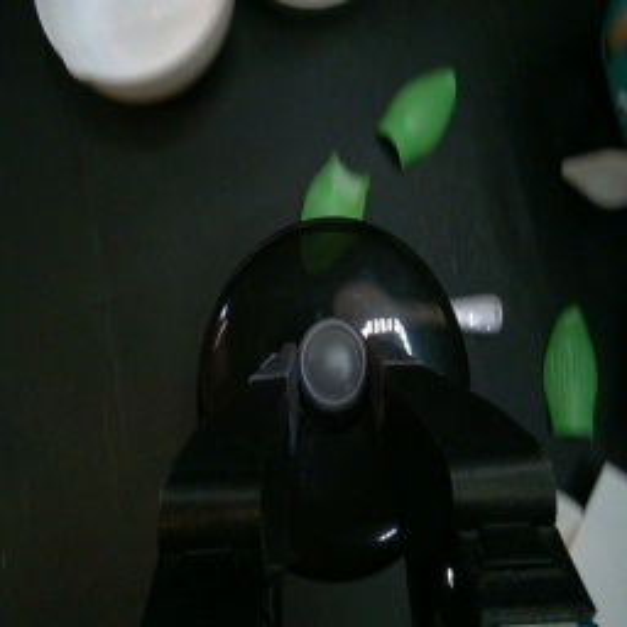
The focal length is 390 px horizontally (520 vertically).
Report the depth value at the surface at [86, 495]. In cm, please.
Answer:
23.5 centimeters
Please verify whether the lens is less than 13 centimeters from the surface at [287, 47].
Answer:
Nope
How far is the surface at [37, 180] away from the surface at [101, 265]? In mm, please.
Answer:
73 millimeters
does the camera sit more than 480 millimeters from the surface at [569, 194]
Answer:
Nope
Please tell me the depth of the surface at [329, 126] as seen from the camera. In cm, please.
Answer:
28.3 centimeters
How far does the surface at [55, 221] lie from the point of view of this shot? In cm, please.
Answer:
26.9 centimeters
